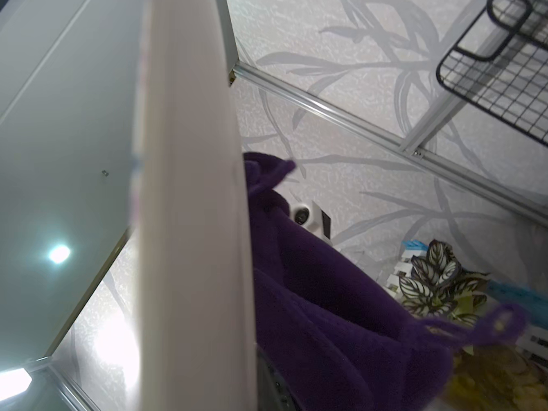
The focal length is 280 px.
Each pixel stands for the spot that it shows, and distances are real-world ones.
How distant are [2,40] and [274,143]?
133.9cm

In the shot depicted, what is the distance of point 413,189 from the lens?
789mm

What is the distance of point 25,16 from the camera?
112.1cm

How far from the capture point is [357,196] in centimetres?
79.6

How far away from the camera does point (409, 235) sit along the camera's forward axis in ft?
2.505

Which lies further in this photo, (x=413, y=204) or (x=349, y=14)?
(x=413, y=204)

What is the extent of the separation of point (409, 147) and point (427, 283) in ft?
1.167

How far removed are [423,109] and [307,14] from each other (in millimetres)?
321

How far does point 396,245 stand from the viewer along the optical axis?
761 millimetres

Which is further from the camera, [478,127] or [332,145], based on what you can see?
[332,145]

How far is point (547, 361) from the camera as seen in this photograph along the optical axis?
56.7 cm

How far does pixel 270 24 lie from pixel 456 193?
61.3cm

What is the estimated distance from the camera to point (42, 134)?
1.409 meters

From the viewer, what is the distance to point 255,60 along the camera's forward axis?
0.836 m

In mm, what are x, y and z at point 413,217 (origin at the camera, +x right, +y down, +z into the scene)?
(353, 30, 774)

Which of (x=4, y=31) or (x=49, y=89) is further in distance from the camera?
(x=49, y=89)

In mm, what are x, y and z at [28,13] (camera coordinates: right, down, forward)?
(-1127, -825, 1129)
